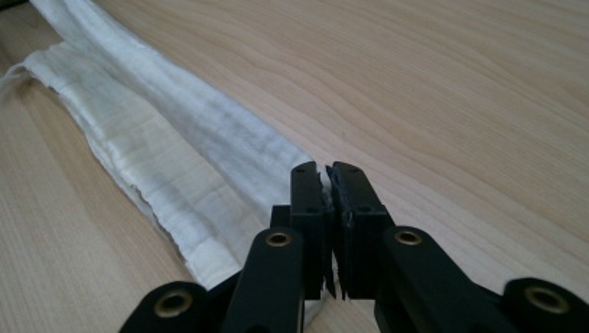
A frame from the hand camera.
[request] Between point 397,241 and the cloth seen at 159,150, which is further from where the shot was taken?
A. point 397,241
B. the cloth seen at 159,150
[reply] B
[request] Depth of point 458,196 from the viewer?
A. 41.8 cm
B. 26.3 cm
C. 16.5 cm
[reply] C
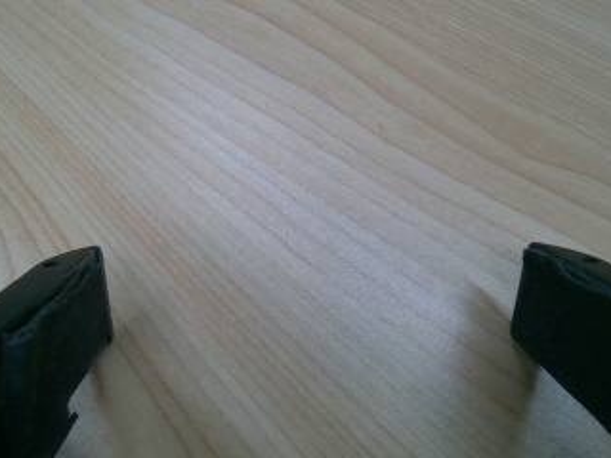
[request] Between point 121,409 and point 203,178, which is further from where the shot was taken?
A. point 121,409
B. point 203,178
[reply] B
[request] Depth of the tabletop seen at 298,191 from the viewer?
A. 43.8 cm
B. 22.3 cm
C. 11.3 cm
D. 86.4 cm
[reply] C
